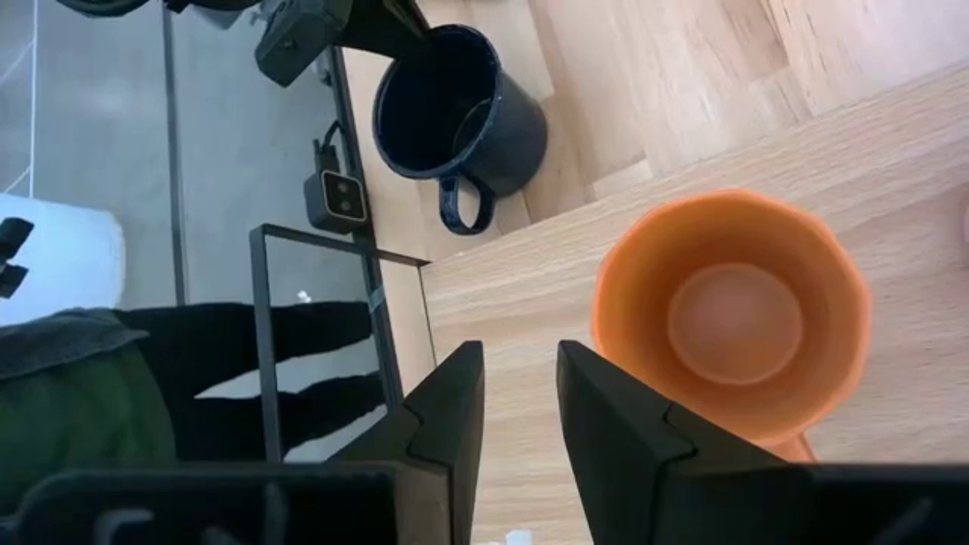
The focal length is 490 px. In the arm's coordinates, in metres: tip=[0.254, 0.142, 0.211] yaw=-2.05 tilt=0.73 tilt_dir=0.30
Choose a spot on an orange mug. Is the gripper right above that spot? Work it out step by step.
Orange mug: pixel (733, 327)
Going straight down, the gripper lands at: (674, 349)
Offset right in the image ~ 0.026 m
Offset up in the image ~ 0.011 m
Image right, in the arm's axes = (cos(yaw), sin(yaw)) = (cos(-2.05), sin(-2.05)) = (-0.461, -0.887)
Image up, in the arm's axes = (-sin(yaw), cos(yaw)) = (0.887, -0.461)
Move = offset right * image right + offset up * image up = 0.026 * (-0.461, -0.887) + 0.011 * (0.887, -0.461) = (-0.002, -0.028) m
Goal = tip + move = (0.254, 0.142) + (-0.002, -0.028) = (0.252, 0.114) m
Distance to move = sqrt((-0.002)**2 + (-0.028)**2) = 0.028 m
Lined up (within 0.02 m)? 0.028 >= 0.02, so no
